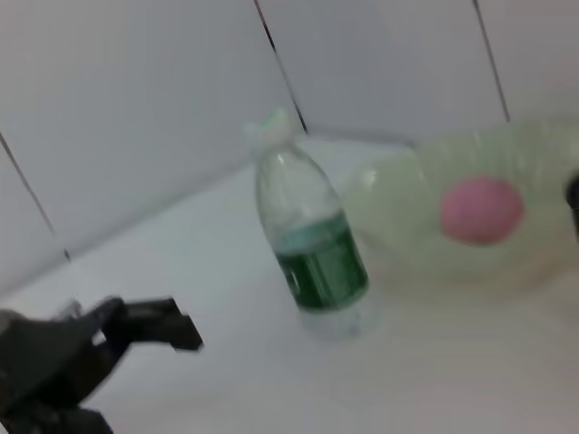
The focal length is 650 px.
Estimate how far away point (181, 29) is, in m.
0.908
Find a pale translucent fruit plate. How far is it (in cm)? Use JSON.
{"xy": [392, 196], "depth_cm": 62.0}
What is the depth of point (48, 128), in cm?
86.0
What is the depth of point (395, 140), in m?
0.833
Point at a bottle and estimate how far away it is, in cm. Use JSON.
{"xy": [303, 220], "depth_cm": 45.8}
